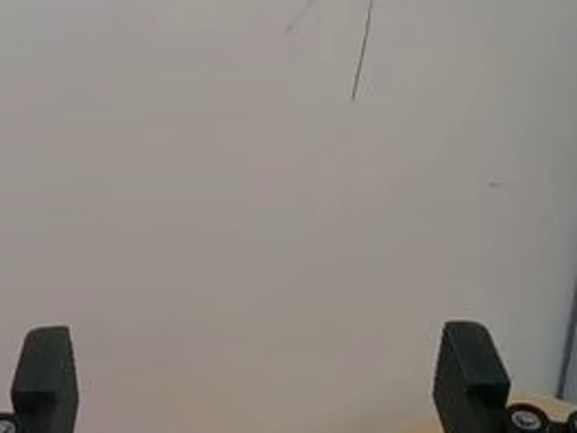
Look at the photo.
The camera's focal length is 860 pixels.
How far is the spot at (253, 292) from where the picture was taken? The depth is 0.582 metres.
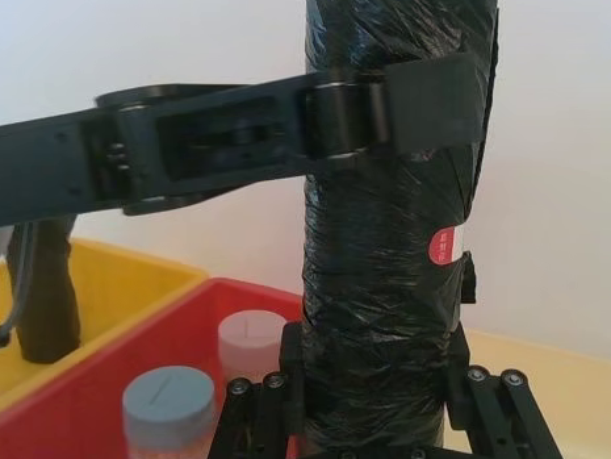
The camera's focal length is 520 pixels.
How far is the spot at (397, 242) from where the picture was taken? The depth is 0.135 metres.
